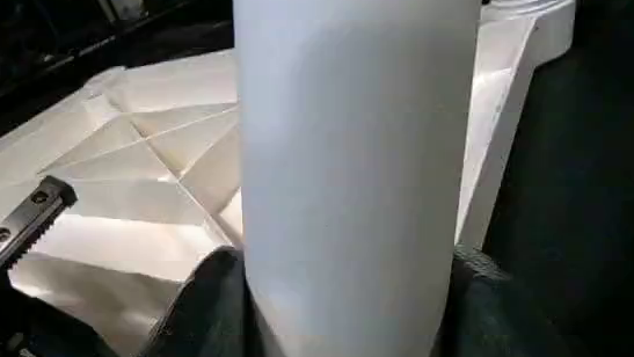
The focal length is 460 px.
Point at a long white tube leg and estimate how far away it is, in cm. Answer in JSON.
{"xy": [356, 35], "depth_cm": 6.3}
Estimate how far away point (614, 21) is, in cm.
39.6
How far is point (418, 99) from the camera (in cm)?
6.8
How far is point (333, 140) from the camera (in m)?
0.068
